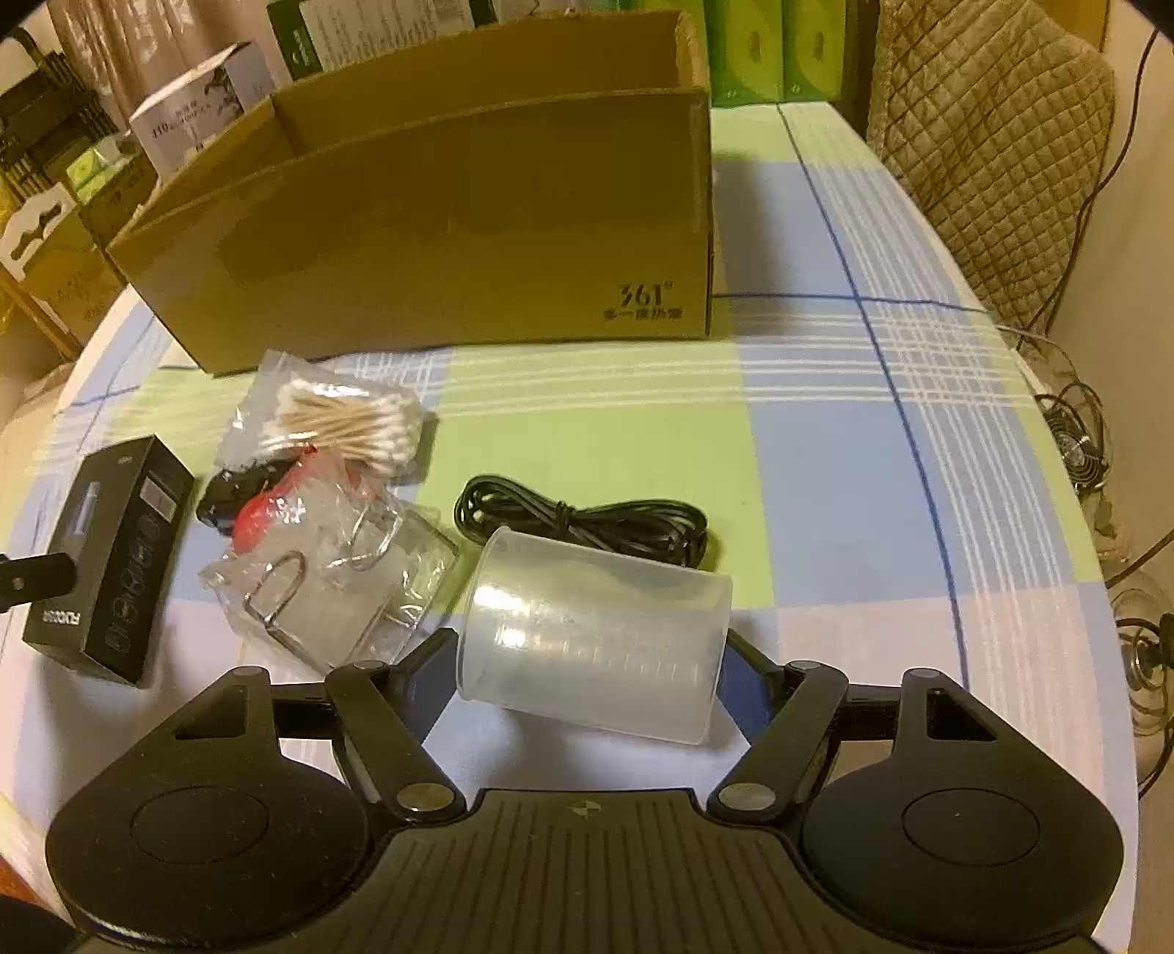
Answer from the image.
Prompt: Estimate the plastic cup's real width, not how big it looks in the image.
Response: approx. 44 mm

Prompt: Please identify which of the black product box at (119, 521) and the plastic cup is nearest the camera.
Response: the plastic cup

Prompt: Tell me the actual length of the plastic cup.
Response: approx. 62 mm

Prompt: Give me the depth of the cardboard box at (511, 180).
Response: approx. 187 mm

